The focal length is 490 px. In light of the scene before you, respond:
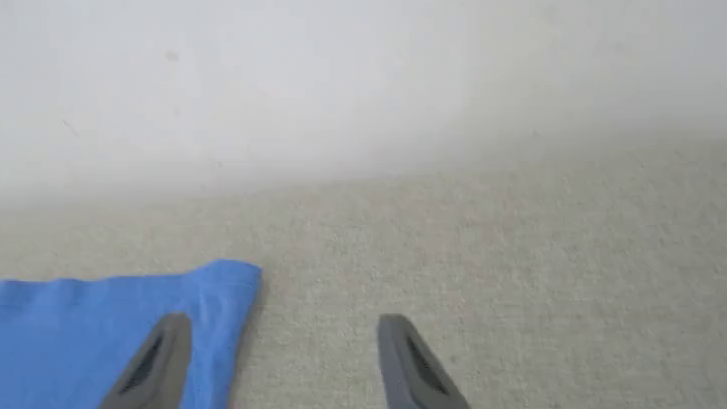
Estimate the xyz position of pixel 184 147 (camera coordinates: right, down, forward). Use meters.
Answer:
(-0.169, -0.054, 0.458)

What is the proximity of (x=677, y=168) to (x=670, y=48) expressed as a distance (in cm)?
12.7

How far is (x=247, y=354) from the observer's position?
0.812 feet

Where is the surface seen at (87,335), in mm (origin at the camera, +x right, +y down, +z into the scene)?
(-161, 76, 263)

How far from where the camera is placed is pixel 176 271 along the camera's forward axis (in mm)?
301

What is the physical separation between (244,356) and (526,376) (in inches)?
5.36

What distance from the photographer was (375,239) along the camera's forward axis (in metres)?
0.305

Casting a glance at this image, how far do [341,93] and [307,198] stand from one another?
0.119 meters

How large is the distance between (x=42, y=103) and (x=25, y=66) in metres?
0.037

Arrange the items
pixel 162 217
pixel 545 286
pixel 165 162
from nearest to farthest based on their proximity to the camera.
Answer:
pixel 545 286, pixel 162 217, pixel 165 162

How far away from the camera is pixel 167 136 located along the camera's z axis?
0.446 metres

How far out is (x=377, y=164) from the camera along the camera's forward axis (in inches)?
19.02

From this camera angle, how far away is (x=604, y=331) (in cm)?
24.5

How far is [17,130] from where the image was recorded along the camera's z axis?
43.3 centimetres

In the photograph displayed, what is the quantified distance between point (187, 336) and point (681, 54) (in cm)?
44.1

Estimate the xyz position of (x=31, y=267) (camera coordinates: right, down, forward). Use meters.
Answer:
(-0.241, 0.044, 0.326)

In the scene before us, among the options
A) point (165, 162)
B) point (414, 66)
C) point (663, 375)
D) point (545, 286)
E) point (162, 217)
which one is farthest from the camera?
point (165, 162)

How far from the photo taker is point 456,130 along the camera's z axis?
0.458 meters

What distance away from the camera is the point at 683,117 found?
46.0 cm

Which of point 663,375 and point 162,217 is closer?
point 663,375

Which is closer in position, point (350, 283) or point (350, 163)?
point (350, 283)

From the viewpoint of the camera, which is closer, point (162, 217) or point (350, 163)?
point (162, 217)

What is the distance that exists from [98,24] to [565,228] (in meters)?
0.355
